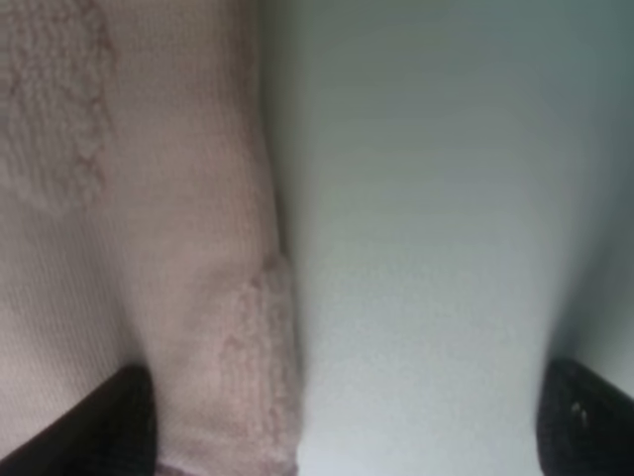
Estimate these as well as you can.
Q: TCP to the pink towel at (140, 248), side/vertical/depth components?
A: 0.037 m to the left, 0.032 m up and 0.000 m back from the fingertips.
